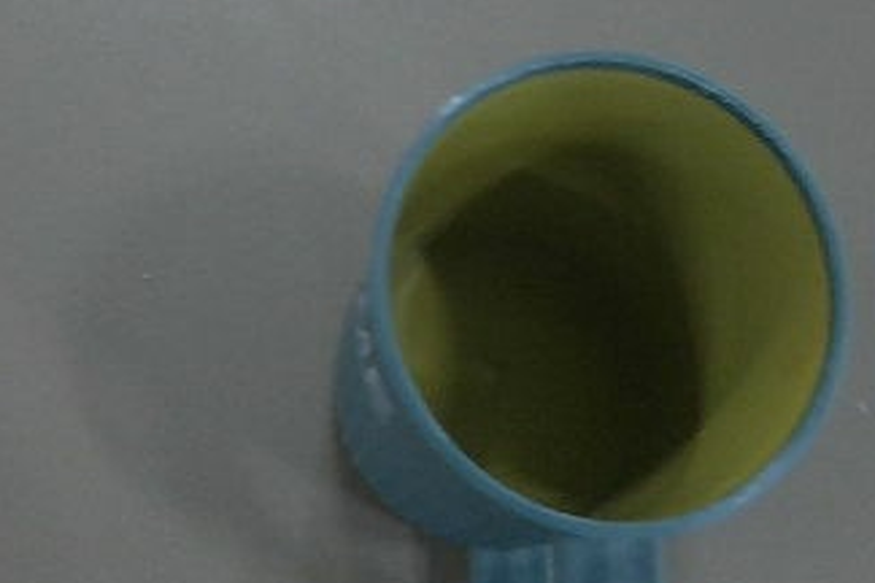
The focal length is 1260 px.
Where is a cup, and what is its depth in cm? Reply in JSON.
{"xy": [598, 333], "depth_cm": 30.2}
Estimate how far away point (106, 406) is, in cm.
28.3
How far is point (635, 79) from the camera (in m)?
0.225
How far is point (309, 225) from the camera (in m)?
0.304
